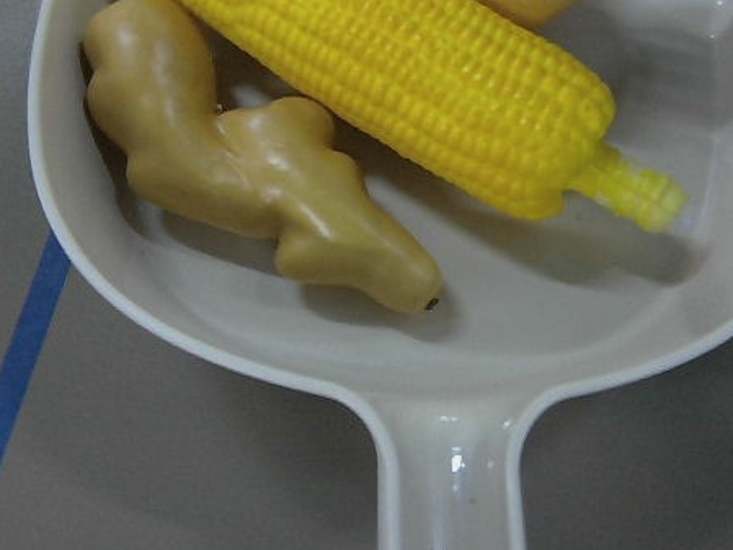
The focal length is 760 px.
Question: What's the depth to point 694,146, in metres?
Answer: 0.240 m

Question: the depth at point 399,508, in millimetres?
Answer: 171 mm

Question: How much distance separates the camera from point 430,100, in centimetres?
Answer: 20.6 cm

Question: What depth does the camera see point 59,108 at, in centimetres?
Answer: 21.1 cm

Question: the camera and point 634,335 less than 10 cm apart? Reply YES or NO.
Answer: NO

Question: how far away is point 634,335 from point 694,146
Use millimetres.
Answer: 67 mm

